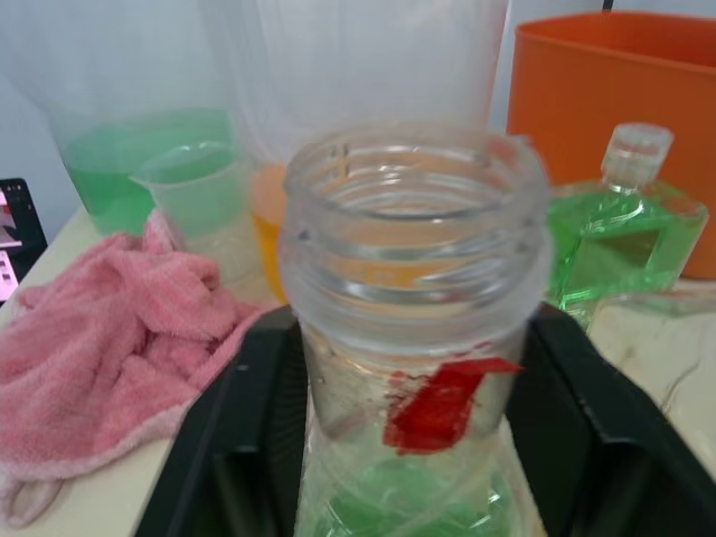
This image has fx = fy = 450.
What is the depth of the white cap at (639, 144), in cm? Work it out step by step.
Real size ≈ 3.5 cm
Edge pixels: (627, 182), (646, 124)
Size in pixels = √((646 − 627)² + (182 − 124)²) = 61 px
Depth = focal length × real size ÷ size in pixels = 450 × 3.5 ÷ 61 = 25.8 cm
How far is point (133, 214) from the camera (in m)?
0.37
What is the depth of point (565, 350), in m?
0.07
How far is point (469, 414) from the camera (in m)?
0.07
